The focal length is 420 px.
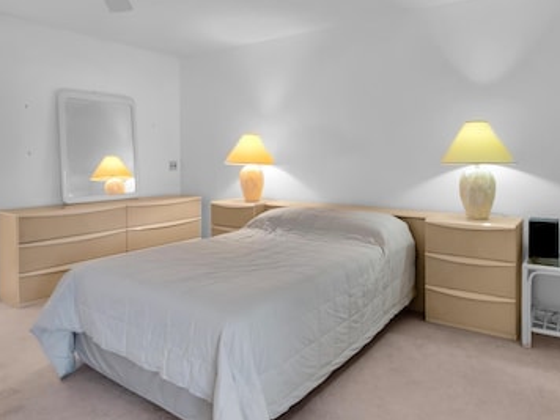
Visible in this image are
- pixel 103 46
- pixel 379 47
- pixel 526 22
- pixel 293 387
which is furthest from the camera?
pixel 103 46

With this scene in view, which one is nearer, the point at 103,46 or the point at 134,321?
the point at 134,321

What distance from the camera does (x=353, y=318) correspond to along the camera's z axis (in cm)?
234

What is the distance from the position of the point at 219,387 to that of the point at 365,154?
101 inches

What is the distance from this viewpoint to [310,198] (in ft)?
13.5

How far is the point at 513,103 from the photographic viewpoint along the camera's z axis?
290 cm

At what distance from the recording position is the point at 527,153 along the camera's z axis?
2.88m

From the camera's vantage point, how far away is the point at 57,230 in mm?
3788

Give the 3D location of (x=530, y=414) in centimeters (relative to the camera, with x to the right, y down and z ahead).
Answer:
(117, 94, 192)

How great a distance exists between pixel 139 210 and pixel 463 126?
3.14m

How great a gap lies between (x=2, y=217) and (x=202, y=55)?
103 inches

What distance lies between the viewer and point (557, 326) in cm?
262

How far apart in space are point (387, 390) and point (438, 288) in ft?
3.26

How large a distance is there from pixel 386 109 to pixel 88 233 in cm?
290

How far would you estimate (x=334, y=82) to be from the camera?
12.5 ft

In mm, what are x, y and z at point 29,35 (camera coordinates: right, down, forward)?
(-2258, -1602, 3910)

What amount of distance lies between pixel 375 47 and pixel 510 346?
2.54 m

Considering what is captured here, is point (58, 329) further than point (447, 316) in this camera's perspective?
No

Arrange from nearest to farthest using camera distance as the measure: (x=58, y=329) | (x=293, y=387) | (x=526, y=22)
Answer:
1. (x=293, y=387)
2. (x=58, y=329)
3. (x=526, y=22)

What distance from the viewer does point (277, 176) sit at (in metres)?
4.34

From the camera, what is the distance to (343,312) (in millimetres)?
2253

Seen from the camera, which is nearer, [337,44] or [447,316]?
[447,316]

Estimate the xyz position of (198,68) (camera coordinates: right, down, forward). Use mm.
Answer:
(-932, -1682, 4922)
